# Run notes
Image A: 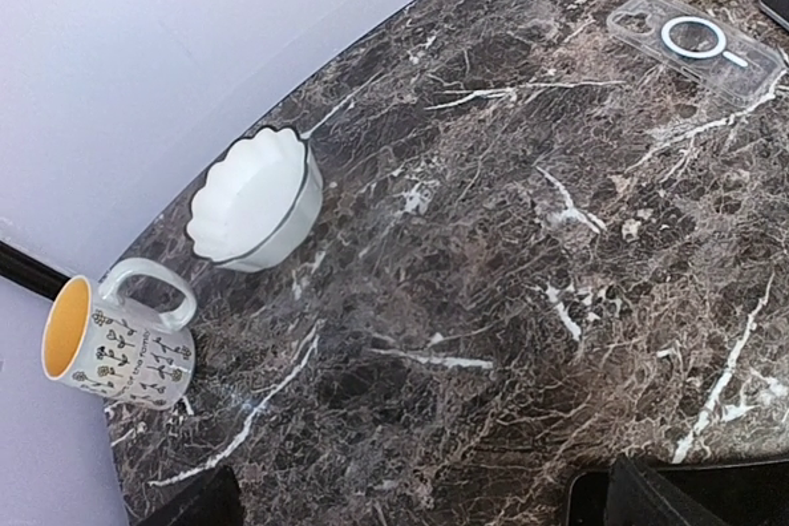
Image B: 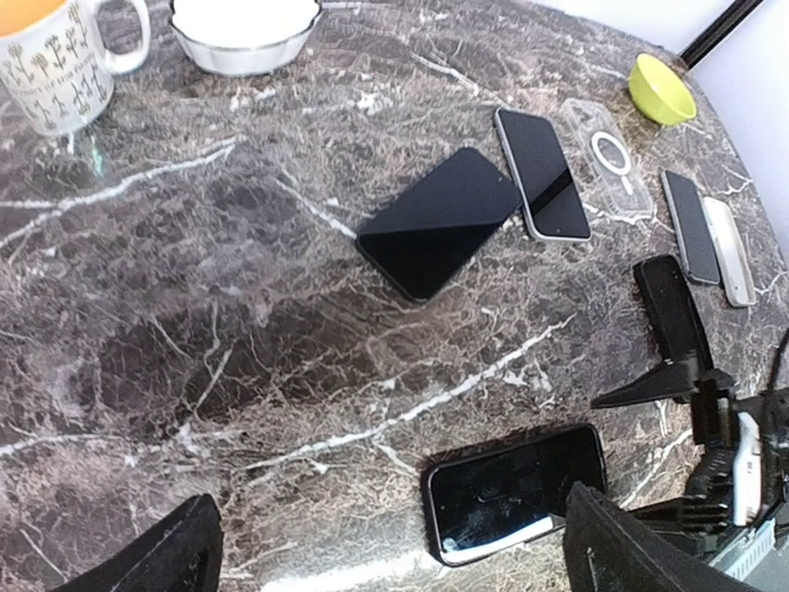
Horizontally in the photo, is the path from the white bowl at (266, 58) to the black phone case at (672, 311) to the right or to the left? right
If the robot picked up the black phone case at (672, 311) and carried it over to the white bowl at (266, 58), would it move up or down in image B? up
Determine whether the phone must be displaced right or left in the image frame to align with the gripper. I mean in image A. left
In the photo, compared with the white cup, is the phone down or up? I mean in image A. down
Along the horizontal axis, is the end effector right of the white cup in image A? Yes
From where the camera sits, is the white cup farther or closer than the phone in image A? farther
